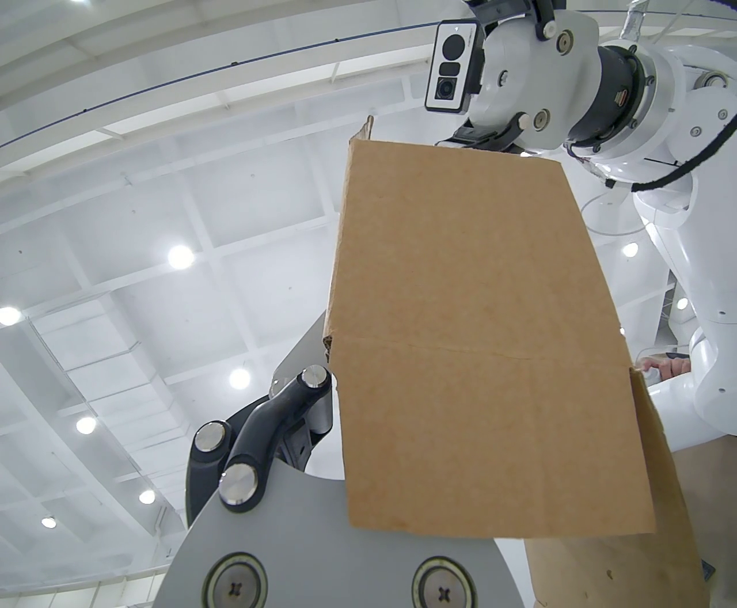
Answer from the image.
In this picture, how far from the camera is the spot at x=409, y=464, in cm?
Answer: 6.0 centimetres.
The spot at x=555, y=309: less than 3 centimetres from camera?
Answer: No.
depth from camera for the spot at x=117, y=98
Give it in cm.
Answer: 217.4 centimetres.
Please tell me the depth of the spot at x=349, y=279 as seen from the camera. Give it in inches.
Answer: 3.0 inches.
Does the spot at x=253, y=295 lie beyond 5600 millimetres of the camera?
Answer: No.
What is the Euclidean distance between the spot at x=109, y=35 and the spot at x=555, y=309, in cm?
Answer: 345.1 centimetres.
